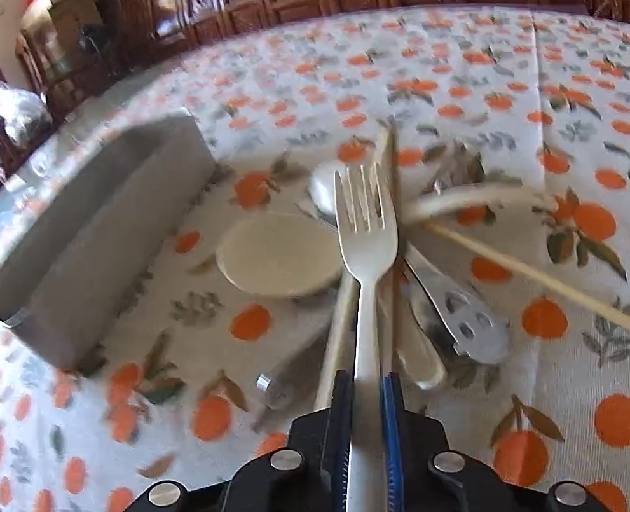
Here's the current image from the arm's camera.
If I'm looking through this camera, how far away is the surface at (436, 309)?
14.8cm.

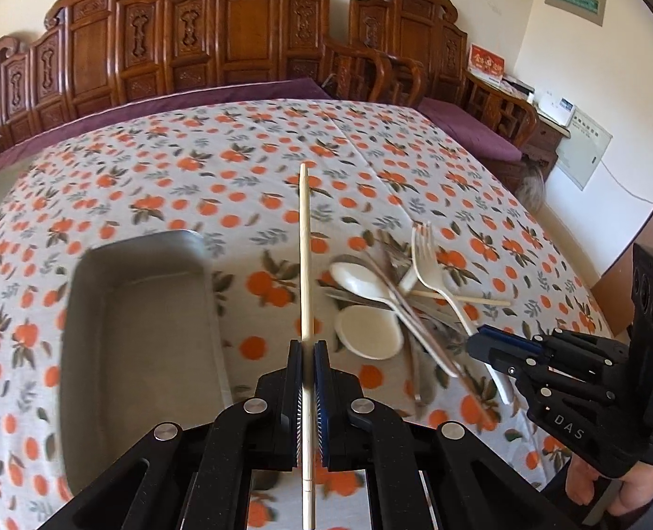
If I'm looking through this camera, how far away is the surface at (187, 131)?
44.6cm.

